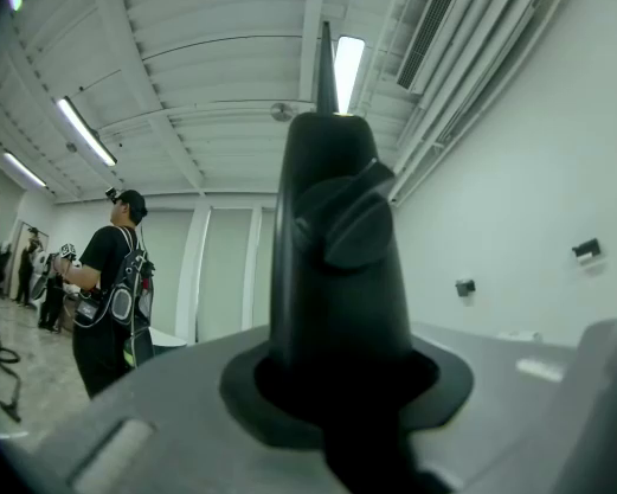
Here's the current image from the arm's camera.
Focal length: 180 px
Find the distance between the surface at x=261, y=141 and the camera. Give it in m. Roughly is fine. 1.83 m.
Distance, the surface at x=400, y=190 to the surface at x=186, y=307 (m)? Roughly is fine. 3.39 m.
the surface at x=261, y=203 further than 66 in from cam Yes.
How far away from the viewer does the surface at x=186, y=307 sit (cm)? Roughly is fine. 209 cm.
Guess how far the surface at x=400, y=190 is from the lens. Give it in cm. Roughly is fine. 238 cm.
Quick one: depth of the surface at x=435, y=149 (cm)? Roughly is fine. 143 cm.
